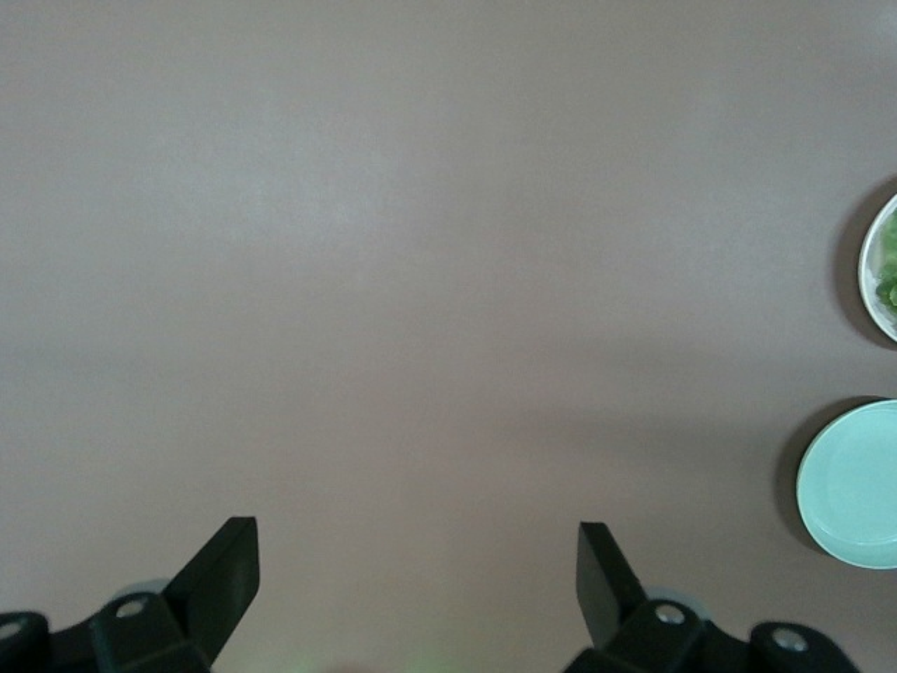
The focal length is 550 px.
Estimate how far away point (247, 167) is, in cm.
59.0
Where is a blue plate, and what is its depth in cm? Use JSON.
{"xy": [848, 468], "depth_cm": 60.5}
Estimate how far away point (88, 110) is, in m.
0.586
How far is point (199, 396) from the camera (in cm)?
63.3
